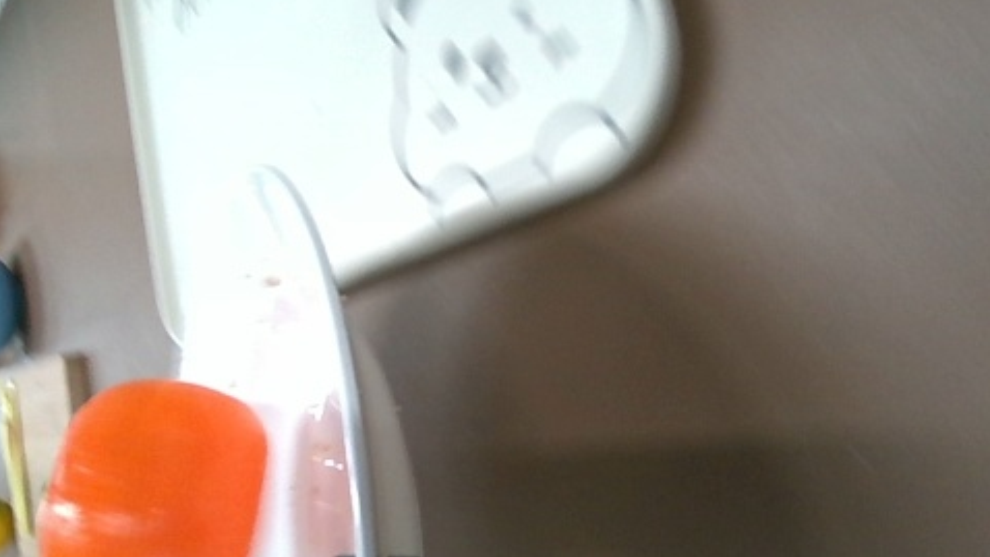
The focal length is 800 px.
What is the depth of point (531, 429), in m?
0.266
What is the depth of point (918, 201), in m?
0.169
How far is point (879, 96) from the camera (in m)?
0.173
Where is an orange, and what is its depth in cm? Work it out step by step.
Location: (150, 504)
Opposite edges: (46, 492), (254, 532)
Span in pixels = sqrt((254 - 46)**2 + (532 - 492)**2) = 212 px
Real span ~ 5.1 cm
Depth = focal length * real span / span in pixels = 800 * 5.1 / 212 = 19.2 cm
